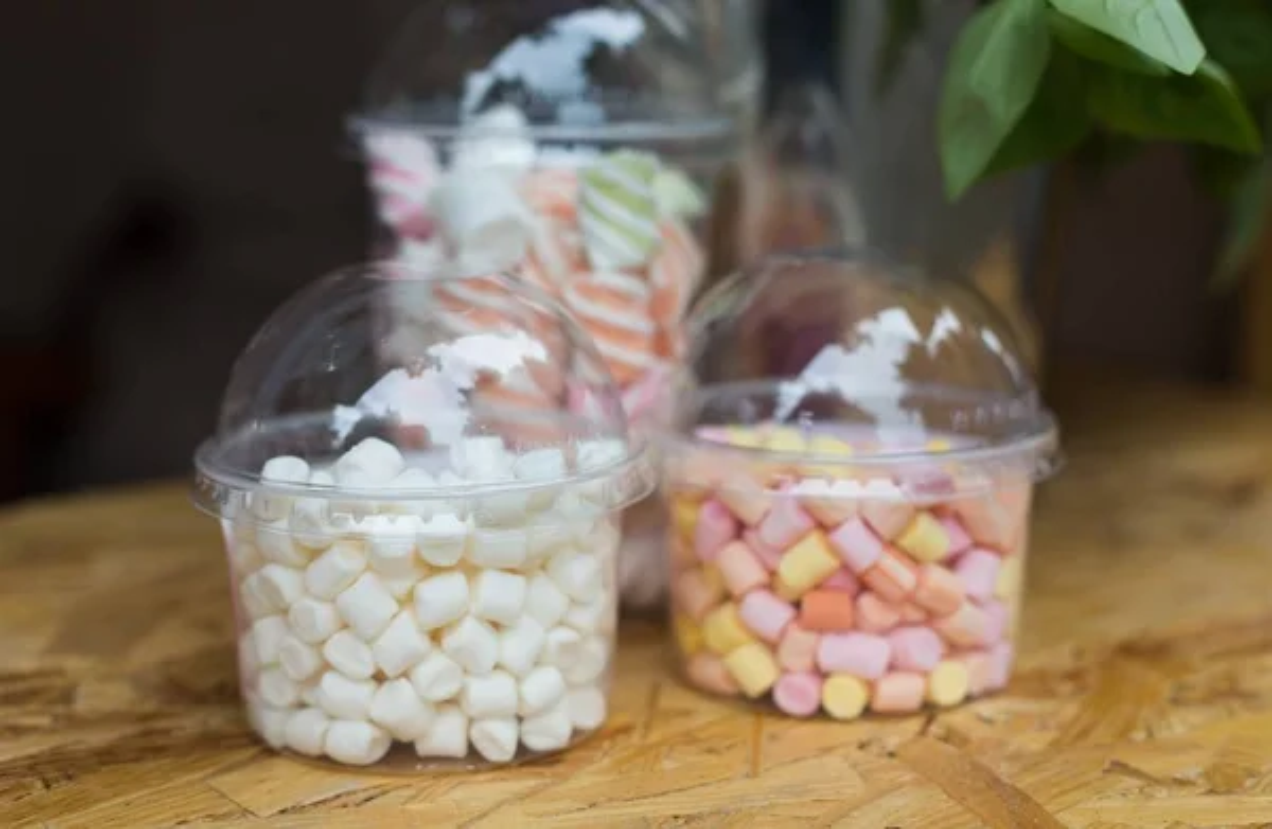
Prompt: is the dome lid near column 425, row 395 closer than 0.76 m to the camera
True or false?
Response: true

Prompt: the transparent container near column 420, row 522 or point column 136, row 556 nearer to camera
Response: Going with the transparent container near column 420, row 522.

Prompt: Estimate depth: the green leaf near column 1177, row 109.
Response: The green leaf near column 1177, row 109 sits about 0.544 m away.

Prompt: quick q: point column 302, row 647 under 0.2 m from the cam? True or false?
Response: false

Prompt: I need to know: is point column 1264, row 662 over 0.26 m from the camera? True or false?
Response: true

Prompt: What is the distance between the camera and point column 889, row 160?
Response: It's 0.696 m away.

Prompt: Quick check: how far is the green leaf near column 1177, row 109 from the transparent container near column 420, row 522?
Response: It comes to 0.201 m.

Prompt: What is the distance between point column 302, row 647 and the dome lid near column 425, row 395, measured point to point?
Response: Close to 0.062 m.

